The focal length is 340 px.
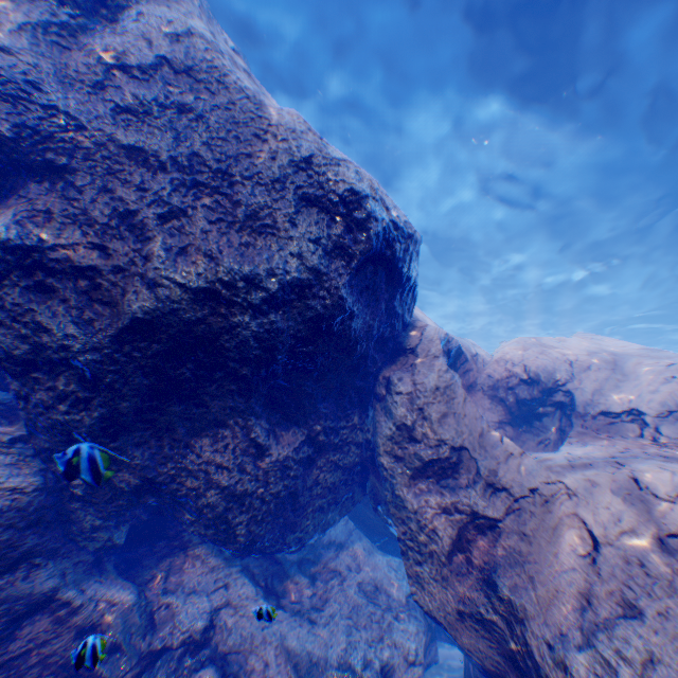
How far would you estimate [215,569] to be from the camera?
4844mm

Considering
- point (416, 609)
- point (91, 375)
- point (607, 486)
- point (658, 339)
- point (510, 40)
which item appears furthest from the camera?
point (658, 339)

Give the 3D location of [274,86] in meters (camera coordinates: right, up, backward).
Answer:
(-1.83, 7.22, -9.69)

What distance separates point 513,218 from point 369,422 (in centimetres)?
1152

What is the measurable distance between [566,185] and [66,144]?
1314 cm

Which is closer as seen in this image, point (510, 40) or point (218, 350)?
point (218, 350)

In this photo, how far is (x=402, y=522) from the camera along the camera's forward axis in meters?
4.40

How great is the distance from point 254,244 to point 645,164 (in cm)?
1231

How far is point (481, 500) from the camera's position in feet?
13.8

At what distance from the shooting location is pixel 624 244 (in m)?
13.3

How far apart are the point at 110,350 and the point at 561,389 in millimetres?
6725

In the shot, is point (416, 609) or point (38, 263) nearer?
point (38, 263)

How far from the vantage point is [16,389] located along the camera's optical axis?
3303 millimetres

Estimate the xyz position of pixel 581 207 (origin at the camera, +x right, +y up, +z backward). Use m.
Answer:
(8.48, 4.62, -11.88)

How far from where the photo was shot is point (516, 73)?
322 inches

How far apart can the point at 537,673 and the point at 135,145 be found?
6349 mm

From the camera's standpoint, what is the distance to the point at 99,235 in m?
3.33

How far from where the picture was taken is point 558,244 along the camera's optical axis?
14.1 m

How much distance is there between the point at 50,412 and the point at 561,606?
17.3 ft

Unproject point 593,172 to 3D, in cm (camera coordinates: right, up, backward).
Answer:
(782, 512, -1041)

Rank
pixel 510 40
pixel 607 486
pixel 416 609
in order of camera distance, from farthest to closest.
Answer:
pixel 510 40 → pixel 416 609 → pixel 607 486

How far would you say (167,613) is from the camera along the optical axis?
14.1 ft

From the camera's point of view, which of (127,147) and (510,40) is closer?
(127,147)
